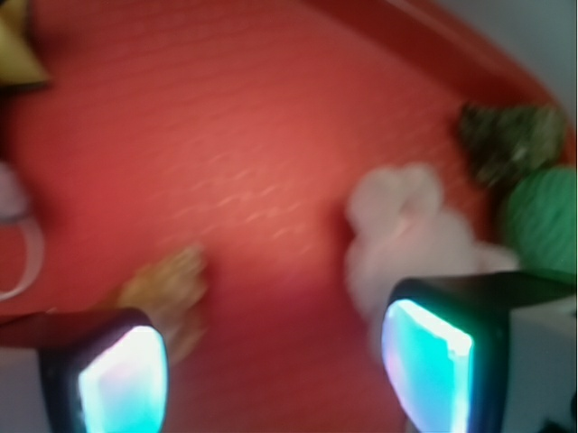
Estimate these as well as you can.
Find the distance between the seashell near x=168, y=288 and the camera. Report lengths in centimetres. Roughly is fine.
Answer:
about 7 cm
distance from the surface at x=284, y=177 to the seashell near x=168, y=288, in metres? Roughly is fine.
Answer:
about 0.06 m
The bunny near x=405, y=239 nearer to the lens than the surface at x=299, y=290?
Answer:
yep
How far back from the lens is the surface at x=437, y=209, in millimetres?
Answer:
about 82 mm
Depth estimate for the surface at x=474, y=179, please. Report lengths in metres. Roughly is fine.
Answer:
about 0.11 m
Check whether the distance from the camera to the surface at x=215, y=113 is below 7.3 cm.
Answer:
nope
